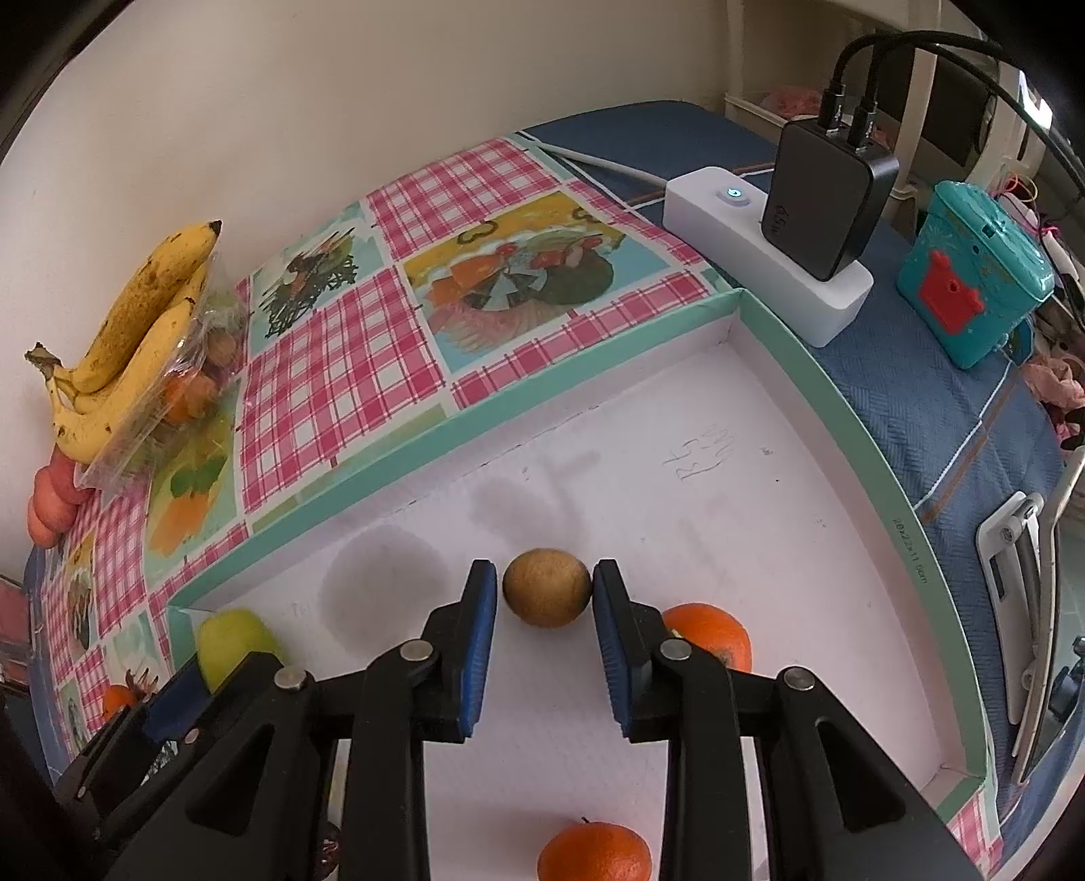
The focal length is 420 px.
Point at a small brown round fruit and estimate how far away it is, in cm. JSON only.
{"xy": [548, 585], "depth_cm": 11.4}
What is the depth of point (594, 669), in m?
0.124
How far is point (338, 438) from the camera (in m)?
0.172
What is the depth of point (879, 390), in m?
0.142
